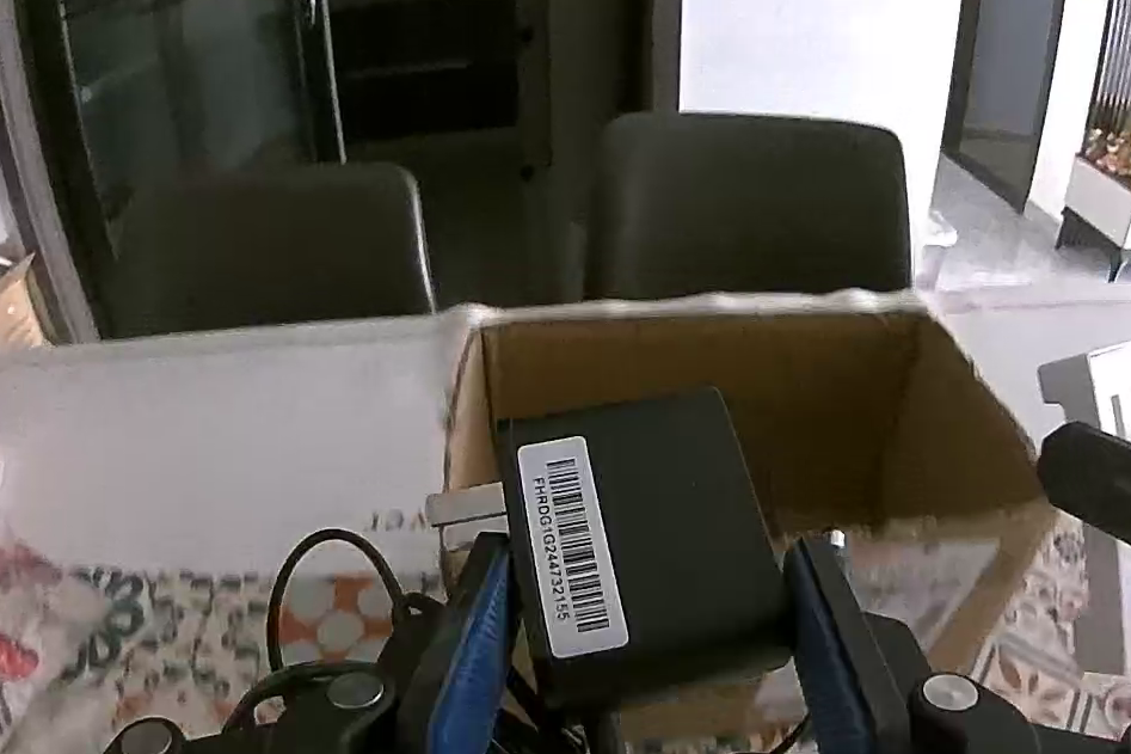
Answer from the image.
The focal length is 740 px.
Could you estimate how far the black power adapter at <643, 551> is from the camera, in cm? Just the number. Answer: 11.2
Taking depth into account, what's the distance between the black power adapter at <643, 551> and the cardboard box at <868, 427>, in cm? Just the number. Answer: 31.7
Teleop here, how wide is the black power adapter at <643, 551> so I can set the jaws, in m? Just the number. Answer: 0.040
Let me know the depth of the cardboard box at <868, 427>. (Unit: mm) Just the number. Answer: 404
